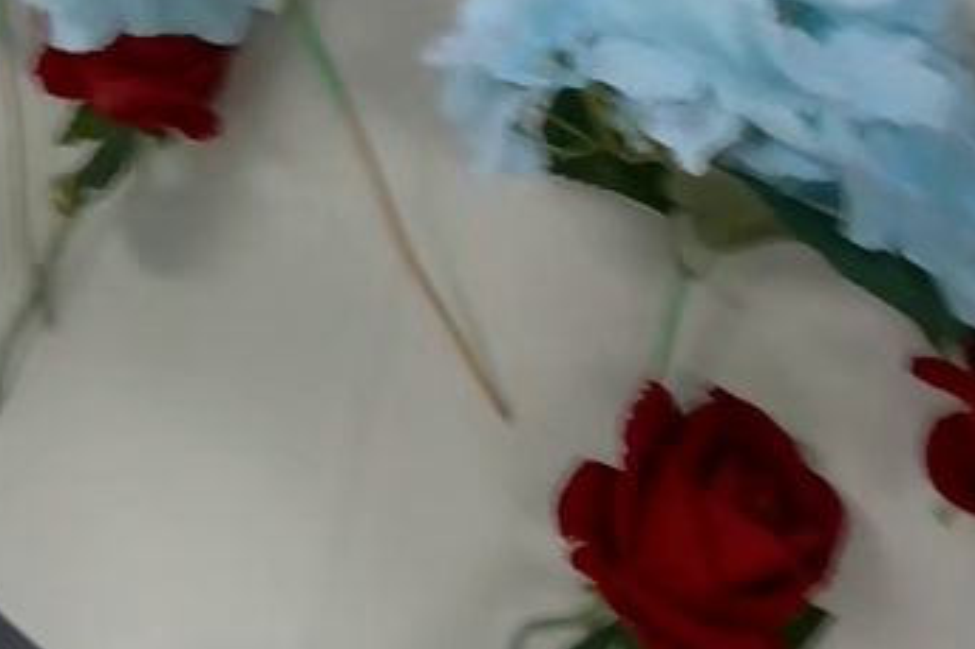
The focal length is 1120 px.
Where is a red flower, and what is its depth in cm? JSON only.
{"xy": [698, 525], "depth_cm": 32.1}
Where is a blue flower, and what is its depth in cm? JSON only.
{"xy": [744, 72], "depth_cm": 27.8}
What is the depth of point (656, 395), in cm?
35.9
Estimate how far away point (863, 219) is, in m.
0.275
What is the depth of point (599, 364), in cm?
41.1
